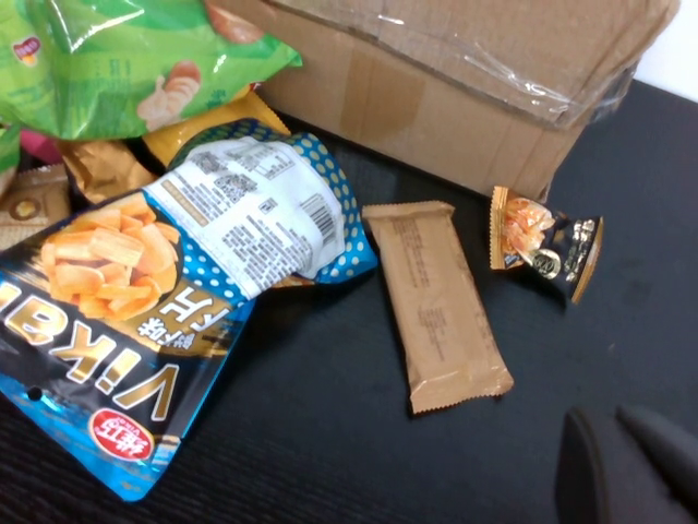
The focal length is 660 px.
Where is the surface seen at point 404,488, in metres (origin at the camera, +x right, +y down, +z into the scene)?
(0.031, 0.116, 0.366)

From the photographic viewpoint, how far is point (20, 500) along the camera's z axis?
34.1 centimetres

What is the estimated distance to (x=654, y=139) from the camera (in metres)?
0.537

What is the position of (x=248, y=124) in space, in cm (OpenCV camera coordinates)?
(-6.7, -10.4, 45.3)

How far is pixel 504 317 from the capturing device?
1.415 feet

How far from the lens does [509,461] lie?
38.1 centimetres

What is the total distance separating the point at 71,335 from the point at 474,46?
0.266 meters

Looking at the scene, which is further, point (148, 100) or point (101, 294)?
point (148, 100)

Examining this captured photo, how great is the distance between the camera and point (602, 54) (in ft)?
1.117

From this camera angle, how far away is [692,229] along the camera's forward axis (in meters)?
0.491

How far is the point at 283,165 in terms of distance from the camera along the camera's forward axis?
403 millimetres

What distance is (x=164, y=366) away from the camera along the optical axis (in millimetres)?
351

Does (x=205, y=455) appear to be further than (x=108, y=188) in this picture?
No

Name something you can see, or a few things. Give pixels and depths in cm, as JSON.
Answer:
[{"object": "brown bar", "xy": [436, 306], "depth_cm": 41.2}]

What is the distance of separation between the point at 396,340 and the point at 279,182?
0.121 metres

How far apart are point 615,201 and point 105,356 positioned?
0.372m

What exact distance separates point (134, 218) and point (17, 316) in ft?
0.253

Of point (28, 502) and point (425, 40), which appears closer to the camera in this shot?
point (28, 502)
